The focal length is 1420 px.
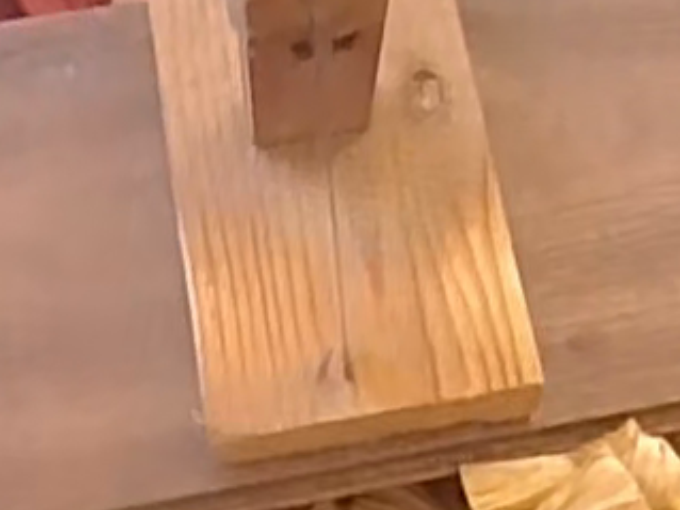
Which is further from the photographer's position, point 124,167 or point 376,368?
point 124,167

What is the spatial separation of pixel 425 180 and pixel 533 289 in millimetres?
44

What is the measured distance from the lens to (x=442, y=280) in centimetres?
38.5

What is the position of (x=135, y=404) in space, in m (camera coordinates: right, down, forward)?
(-0.057, 0.042, 0.393)

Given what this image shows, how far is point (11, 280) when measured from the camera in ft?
1.33

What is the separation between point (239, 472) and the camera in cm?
38.0

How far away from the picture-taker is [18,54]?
435 millimetres

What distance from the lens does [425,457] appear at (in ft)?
1.28

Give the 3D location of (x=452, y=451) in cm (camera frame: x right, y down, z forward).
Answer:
(3.1, 5.4, 39.0)

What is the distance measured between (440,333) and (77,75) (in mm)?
139

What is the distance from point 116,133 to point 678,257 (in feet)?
0.55

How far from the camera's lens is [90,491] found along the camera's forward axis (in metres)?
0.38

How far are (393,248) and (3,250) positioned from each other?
114 mm

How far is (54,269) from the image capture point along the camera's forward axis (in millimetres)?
408

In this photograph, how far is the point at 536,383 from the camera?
37.4 centimetres

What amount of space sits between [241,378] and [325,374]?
0.02 meters

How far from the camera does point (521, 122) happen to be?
42.3 cm

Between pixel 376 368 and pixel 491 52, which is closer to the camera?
pixel 376 368

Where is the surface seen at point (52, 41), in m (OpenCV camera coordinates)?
(-0.087, -0.064, 0.435)

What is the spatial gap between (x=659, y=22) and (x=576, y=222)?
7.3cm
